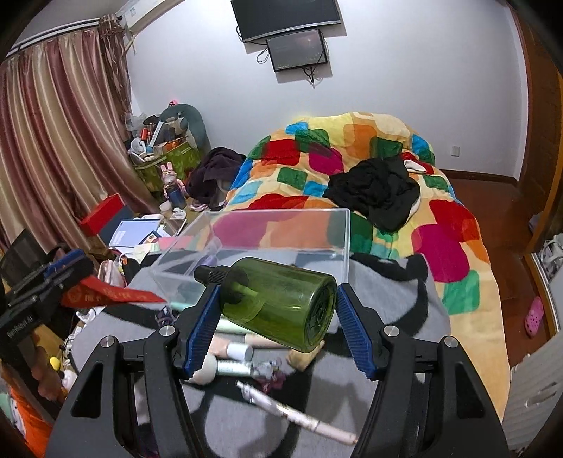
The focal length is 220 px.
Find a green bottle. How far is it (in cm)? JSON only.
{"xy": [286, 304], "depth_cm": 9.0}
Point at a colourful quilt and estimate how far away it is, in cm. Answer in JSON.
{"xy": [286, 172], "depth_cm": 75.4}
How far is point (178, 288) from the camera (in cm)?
26.0
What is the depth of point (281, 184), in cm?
71.1
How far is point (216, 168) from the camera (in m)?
1.00
